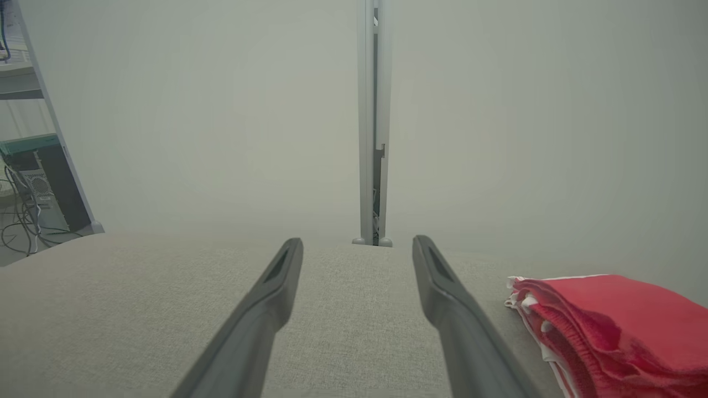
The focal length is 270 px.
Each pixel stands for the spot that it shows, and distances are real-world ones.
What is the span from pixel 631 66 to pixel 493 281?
560mm

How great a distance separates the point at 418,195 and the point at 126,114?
868 millimetres

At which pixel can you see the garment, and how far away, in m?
[614,325], 0.171 m

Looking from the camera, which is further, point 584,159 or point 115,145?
point 115,145

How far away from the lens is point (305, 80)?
660mm

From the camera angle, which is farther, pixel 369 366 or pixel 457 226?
pixel 457 226

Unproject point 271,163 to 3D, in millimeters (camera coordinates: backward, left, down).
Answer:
(-759, 228, -157)

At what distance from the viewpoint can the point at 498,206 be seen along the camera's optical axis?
2.231 feet

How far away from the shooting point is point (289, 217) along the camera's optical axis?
0.81m

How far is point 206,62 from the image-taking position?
0.68m

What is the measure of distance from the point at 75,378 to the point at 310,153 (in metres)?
0.61

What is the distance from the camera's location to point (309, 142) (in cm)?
71.8

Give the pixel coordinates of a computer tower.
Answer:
[41,188]

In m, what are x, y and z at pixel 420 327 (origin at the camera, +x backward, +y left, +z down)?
(-0.284, -0.070, 0.112)

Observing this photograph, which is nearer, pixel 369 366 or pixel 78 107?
pixel 369 366

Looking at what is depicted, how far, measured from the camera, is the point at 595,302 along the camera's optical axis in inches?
8.18

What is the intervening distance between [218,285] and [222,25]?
0.64 m

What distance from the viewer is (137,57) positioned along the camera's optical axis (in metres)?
0.70

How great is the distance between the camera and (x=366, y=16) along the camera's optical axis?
589 millimetres
